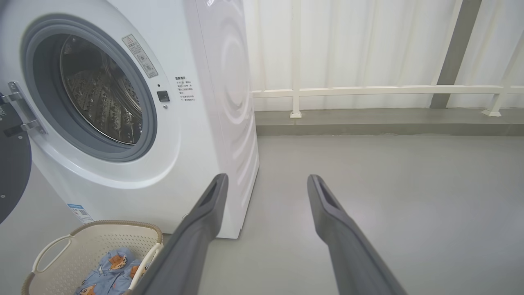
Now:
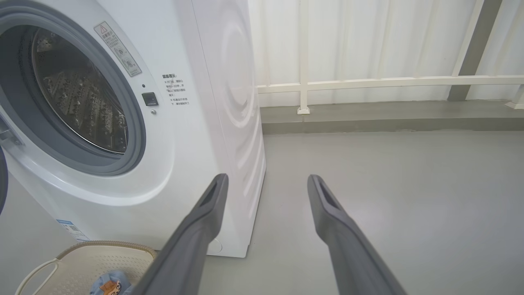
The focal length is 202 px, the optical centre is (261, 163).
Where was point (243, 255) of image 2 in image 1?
[235, 236]
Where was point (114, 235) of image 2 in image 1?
[120, 218]
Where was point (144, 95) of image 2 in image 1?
[158, 92]
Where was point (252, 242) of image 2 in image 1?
[244, 227]
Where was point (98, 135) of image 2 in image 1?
[108, 129]
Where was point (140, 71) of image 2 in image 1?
[156, 73]
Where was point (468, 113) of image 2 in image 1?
[445, 119]
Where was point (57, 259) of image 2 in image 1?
[70, 235]
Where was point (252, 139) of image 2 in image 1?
[246, 136]
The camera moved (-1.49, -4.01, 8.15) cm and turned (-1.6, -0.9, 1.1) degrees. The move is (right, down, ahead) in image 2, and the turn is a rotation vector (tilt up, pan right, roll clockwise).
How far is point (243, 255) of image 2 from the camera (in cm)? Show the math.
Same point in image 1: (235, 236)
Lens distortion: small
Without the rotation = (235, 236) rotated by (1.6, 0.9, -1.1) degrees = (240, 230)
Disparity in y = 230 - 255 = -25 px
Pixels from centre = 230 - 163 = 67 px
Depth = (focal length · move down - pixels from centre · move ahead) / disparity = (202 · (-4.01) - 67 · 8.15) / (-25) = (-810.02 - 546.05) / (-25) = -1356.07 / (-25) = 54.2 cm
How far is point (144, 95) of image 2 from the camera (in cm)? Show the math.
Same point in image 1: (158, 92)
Lens distortion: small
Without the rotation = (158, 92) rotated by (1.6, 0.9, -1.1) degrees = (160, 88)
Disparity in x = 160 - 144 = 16 px
Pixels from centre = 160 - 261 = -101 px
Depth = (focal length · move right - pixels from centre · move ahead) / disparity = (202 · (-1.49) - (-101) · 8.15) / 16 = (-300.98 - (-823.15)) / 16 = 522.17 / 16 = 32.6 cm
